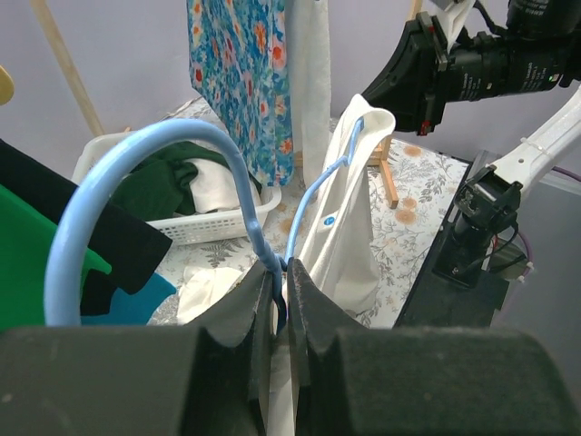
1. How far does the camera sit from the point at [576, 284]? Reply in plain English.
The point at [576, 284] is at a depth of 58.5 centimeters.
2. Guess how far the point at [468, 304] is from the lens. Reply in plain English.
From the lens, the point at [468, 304] is about 56.0 centimeters away.
3. Depth estimate for the point at [172, 219], please. Reply in plain English.
Relative to the camera, the point at [172, 219] sits at a depth of 54.2 centimeters.
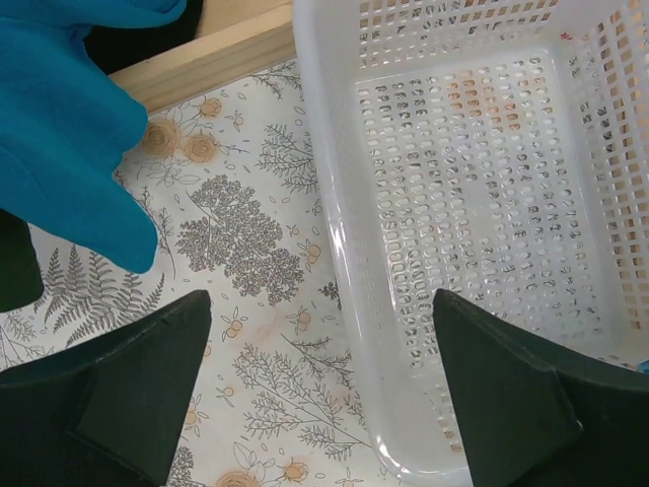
4. How far does the camera sit from the point at [613, 138]? Reply in plain English.
The point at [613, 138] is at a depth of 32.8 centimeters.
5. Guess how far the point at [439, 225] is from the lens. Reply in plain English.
From the lens, the point at [439, 225] is about 35.2 centimeters away.
6. Depth estimate for the point at [405, 87], please. Reply in plain English.
Relative to the camera, the point at [405, 87] sits at a depth of 36.1 centimeters.
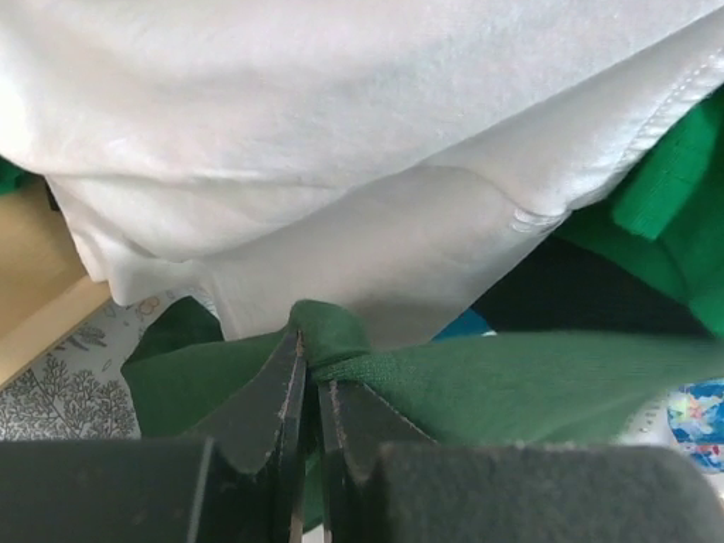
7. How far does the camera sit from the point at [475, 362]? Reply in plain English.
The point at [475, 362] is at a depth of 12.4 centimeters.
8. Guess how far the point at [301, 222] is from the lens. Reply in plain English.
From the lens, the point at [301, 222] is about 19.4 centimeters away.
9. Depth estimate for the point at [419, 58], please. Reply in plain English.
Relative to the camera, the point at [419, 58] sits at a depth of 11.7 centimeters.
